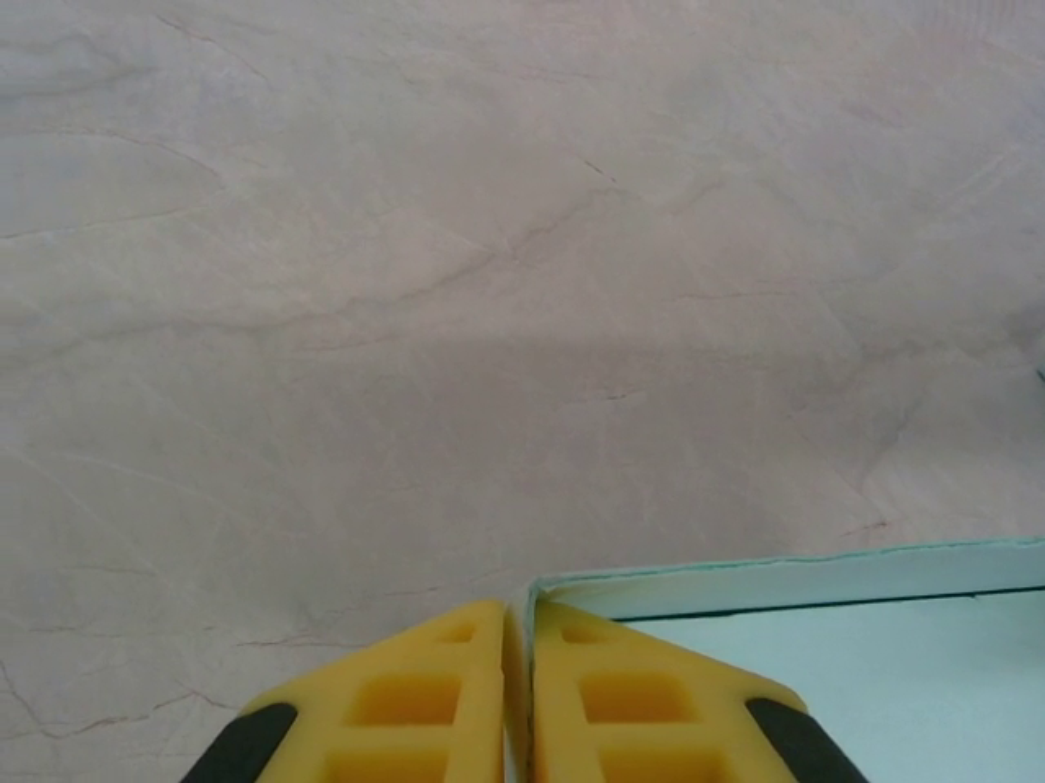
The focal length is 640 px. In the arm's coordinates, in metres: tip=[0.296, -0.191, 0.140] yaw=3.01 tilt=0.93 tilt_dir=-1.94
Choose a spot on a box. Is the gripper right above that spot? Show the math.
Box: at (911, 645)
Spot straight below the gripper: (399, 666)
Gap right in the image: about 0.080 m
Gap up in the image: about -0.001 m
Image right, in the arm's axes = (cos(yaw), sin(yaw)) = (cos(3.01), sin(3.01)) = (-0.991, 0.131)
Image up, in the arm's axes = (-sin(yaw), cos(yaw)) = (-0.131, -0.991)
Move = gap right * image right + gap up * image up = 0.080 * (-0.991, 0.131) + (-0.001) * (-0.131, -0.991) = (-0.079, 0.011) m
New position = tip + move = (0.296, -0.191) + (-0.079, 0.011) = (0.217, -0.180) m
Length of the move = sqrt((-0.079)^2 + 0.011^2) = 0.080 m
Lined up (within 0.02 m)? 0.080 >= 0.02, so no
